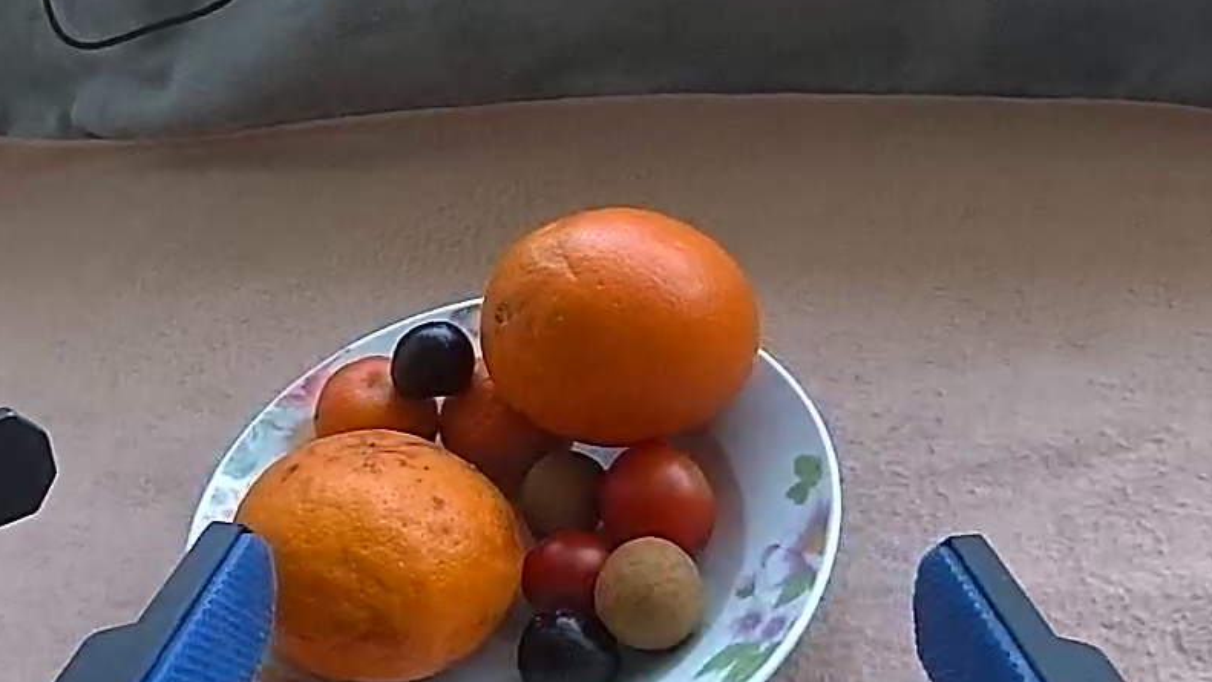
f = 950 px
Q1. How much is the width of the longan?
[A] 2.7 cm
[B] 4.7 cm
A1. [A] 2.7 cm

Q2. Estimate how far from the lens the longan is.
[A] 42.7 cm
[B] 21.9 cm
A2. [B] 21.9 cm

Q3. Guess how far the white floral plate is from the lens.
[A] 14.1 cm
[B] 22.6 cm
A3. [B] 22.6 cm

